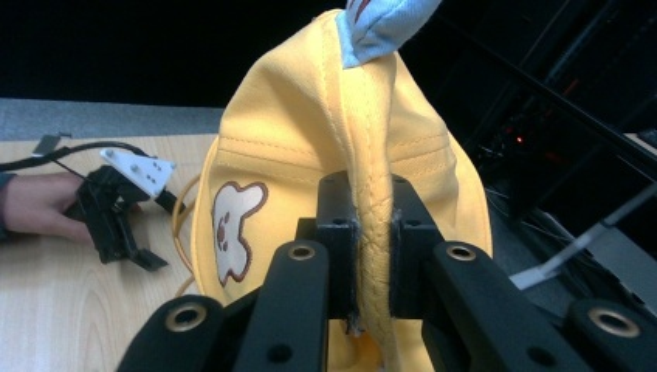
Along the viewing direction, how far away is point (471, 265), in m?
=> approximately 0.067 m
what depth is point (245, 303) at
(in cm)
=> approximately 6.8 cm
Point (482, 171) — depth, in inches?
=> approximately 74.0 in
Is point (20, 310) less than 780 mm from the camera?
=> yep
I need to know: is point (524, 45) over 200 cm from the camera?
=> nope
